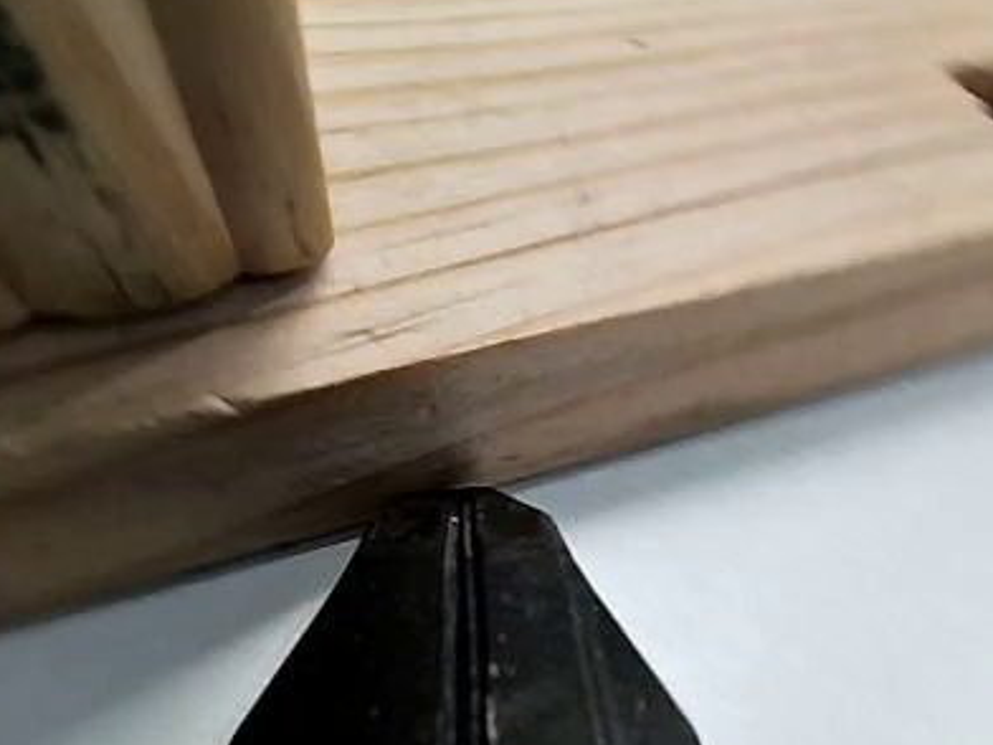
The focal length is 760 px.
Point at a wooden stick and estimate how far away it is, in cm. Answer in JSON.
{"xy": [216, 36], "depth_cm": 5.8}
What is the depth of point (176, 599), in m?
0.091
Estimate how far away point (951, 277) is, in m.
0.104
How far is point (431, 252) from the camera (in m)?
0.085
